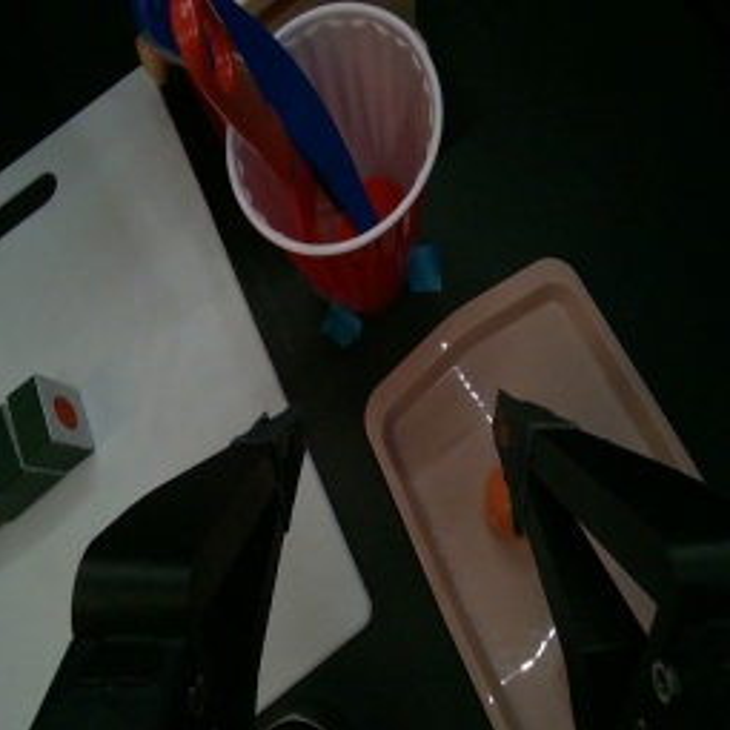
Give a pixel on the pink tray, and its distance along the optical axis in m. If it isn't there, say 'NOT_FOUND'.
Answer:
(x=579, y=385), 0.277 m
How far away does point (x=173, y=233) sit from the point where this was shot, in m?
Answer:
about 0.335 m
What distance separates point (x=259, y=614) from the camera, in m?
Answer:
about 0.107 m
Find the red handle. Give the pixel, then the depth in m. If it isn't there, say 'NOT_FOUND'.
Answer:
(x=236, y=84), 0.134 m
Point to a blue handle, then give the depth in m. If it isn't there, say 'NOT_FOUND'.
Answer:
(x=299, y=113), 0.216 m
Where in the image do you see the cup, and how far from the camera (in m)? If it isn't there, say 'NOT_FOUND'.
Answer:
(x=359, y=273), 0.221 m
